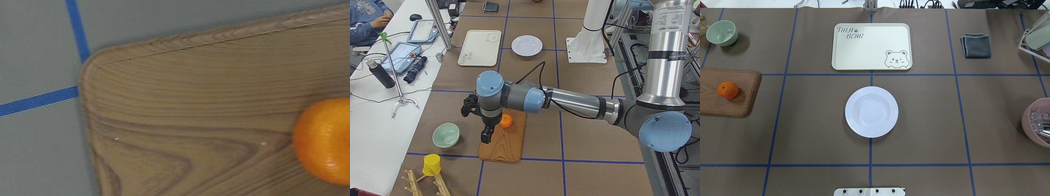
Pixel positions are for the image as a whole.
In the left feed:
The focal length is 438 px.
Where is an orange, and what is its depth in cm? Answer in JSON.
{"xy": [344, 141], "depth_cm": 35.0}
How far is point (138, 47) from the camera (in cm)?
40.1
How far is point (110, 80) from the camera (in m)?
0.399
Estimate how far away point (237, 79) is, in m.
0.388
